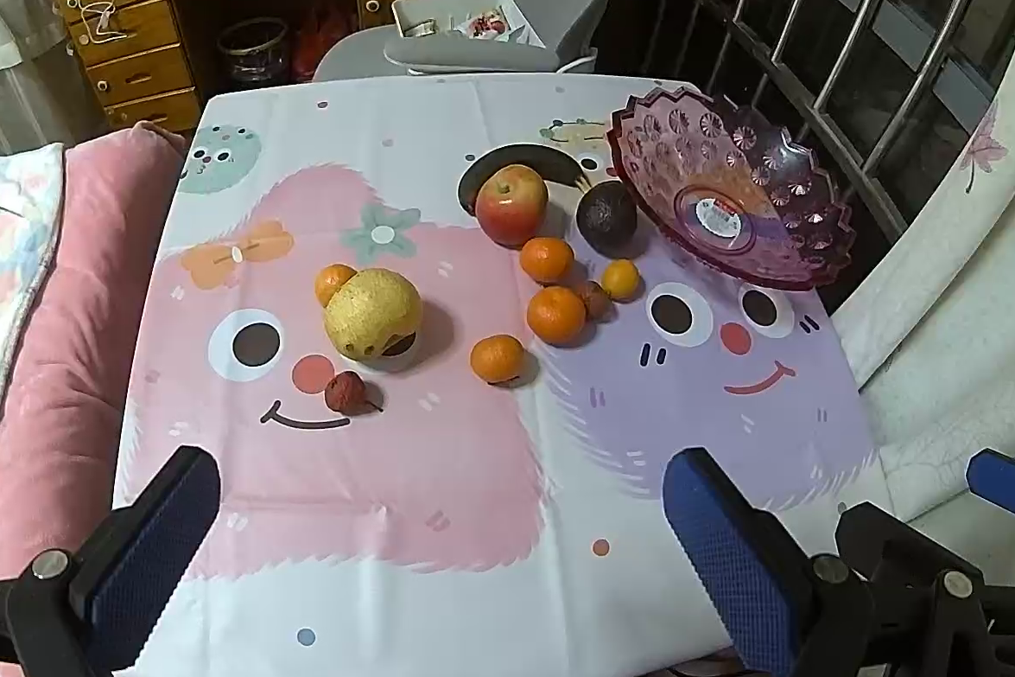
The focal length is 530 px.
Query: In top-left-origin pixel coordinates, would checking whether the y of the small red fruit located at (347, 392) is below the y of the dark avocado numerically return true?
Result: no
Query: Counting items across the picture from one side, which side, right or left, should you count from for the small red fruit located at (347, 392) to be counted before the red apple?
Result: left
Query: Which side of the dark avocado, left or right in the camera view, faces away from the yellow pear?
Result: right
Query: For a loop over y counting down from height-1 in top-left-origin pixel coordinates, which is reached first, the red apple or the yellow pear?
Result: the yellow pear
Query: Which side of the small red fruit located at (347, 392) would I tap, right or left as seen in the image, to move it farther from the dark avocado?
Result: right
